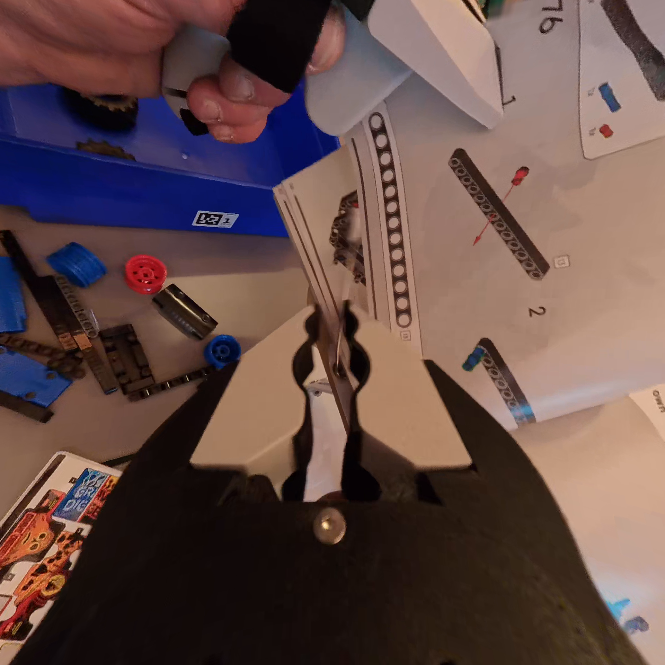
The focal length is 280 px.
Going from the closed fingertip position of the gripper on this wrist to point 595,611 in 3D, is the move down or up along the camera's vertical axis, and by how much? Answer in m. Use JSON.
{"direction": "down", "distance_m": 0.058}

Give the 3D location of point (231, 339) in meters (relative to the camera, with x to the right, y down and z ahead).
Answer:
(-0.100, 0.007, 0.277)

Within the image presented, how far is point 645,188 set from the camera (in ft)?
0.314

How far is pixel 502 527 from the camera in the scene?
5.3 cm

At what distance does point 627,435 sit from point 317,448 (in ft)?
0.831

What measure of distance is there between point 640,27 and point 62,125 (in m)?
0.385

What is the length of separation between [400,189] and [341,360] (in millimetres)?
87

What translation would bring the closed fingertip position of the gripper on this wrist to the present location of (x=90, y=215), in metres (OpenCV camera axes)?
(-0.199, -0.081, 0.076)

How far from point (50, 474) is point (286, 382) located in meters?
0.228

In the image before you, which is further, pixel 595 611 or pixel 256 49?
pixel 256 49

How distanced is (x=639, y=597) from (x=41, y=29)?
33.9cm

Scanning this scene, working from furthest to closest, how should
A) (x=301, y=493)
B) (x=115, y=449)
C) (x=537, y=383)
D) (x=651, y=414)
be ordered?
(x=301, y=493)
(x=115, y=449)
(x=651, y=414)
(x=537, y=383)

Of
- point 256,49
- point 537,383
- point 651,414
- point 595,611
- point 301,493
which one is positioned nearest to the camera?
point 595,611

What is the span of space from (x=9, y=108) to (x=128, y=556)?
1.208 feet

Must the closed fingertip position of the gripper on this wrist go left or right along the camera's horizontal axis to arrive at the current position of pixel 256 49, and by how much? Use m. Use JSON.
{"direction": "left", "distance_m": 0.026}

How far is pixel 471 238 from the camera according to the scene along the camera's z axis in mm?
121

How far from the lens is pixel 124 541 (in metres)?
0.050

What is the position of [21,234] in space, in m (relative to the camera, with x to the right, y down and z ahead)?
(-0.242, -0.076, 0.217)

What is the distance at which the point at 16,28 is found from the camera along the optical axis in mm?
95

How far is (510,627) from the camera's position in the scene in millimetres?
39

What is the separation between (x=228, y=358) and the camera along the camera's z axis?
0.277 metres

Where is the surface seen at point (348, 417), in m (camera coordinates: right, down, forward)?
(0.008, 0.046, 0.149)

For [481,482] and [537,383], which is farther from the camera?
[537,383]

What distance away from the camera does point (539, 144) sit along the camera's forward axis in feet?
0.344

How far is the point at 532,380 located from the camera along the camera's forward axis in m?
0.122

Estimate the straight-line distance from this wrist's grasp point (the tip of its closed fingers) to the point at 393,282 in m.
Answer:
0.035

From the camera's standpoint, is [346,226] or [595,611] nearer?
[595,611]
